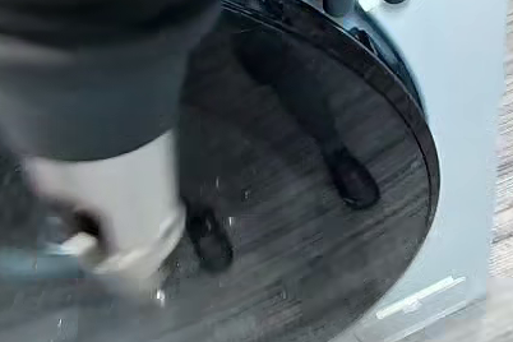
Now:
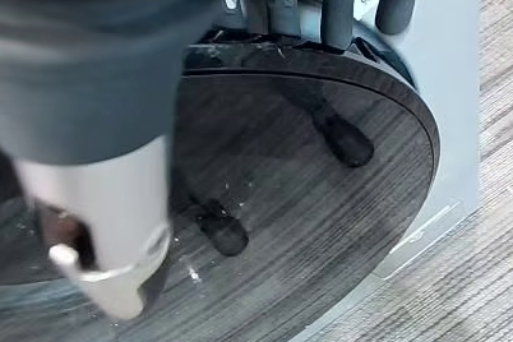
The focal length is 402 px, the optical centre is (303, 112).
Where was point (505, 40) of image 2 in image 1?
out of view
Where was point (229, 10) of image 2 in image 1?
out of view
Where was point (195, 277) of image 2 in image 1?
hidden
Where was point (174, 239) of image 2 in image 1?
hidden
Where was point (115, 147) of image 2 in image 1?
on the gripper
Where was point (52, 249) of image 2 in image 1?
on the gripper
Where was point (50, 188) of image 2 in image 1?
on the gripper
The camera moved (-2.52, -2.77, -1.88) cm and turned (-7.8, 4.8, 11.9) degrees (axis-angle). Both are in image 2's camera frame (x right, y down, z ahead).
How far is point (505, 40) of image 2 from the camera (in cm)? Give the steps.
In image 1: out of view, so can't triangulate
Depth by eye ~ 68.0 cm
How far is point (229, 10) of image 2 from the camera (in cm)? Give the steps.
In image 1: out of view, so can't triangulate
Depth by eye ~ 13.1 cm
